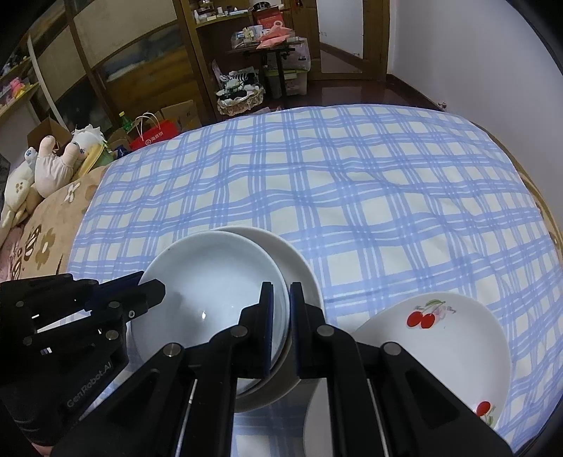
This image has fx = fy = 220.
- Say whether the blue-checked sheet near 352,183 sits closer to the lens than point 144,349 does. Return a boolean.
- false
- What's the camera depth reading for point 114,133?
- about 33.4 in
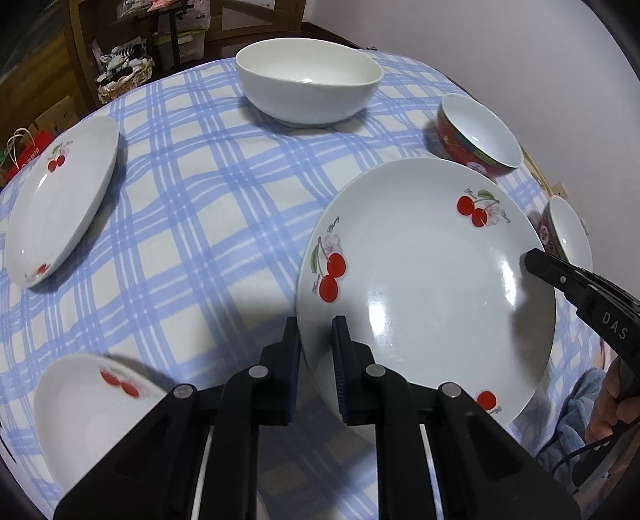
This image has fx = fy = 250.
- Say whether the large white cherry plate near 424,280 sits closer to the lens than point 217,359 does. Return a boolean.
- false
- What's the camera depth reading for the white bowl near 308,86?
- about 5.6 in
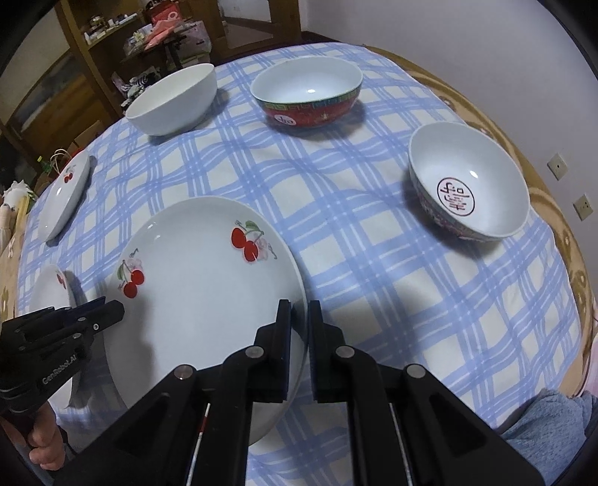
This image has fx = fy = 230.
- Say whether the blue-and-white checked tablecloth near 336,209 sits closer to the lens than point 143,159 does. Return a boolean.
- true
- What's the camera depth reading for point 311,64?
- about 8.1 in
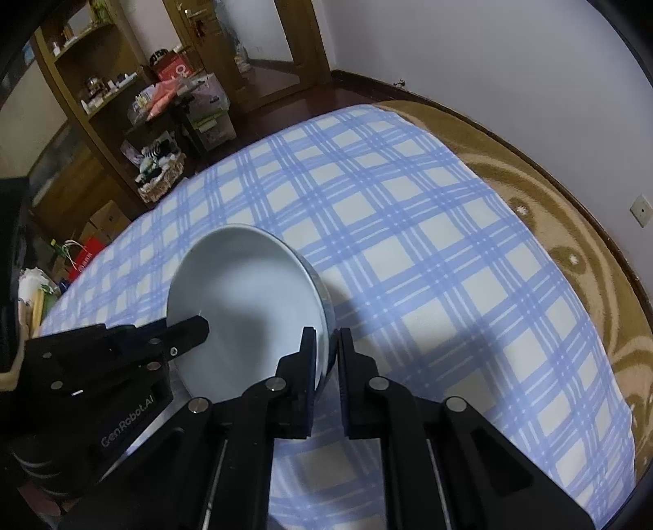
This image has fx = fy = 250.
- Say whether point 137,369 sits closer to the lens than point 281,352 does. Return a boolean.
- true
- What's the camera depth reading for point 124,250?
- about 11.5 in
